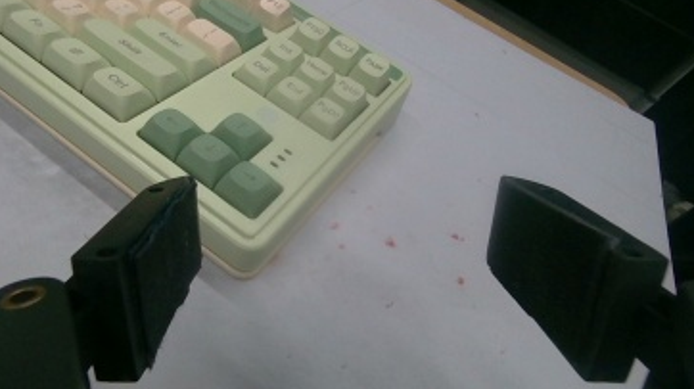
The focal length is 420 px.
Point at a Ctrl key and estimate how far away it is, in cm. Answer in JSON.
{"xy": [119, 94], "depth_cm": 16.0}
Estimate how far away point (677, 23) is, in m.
1.27
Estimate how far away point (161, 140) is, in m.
0.16
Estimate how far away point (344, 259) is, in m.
0.18
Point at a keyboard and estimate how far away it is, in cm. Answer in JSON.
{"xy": [185, 75], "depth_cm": 18.4}
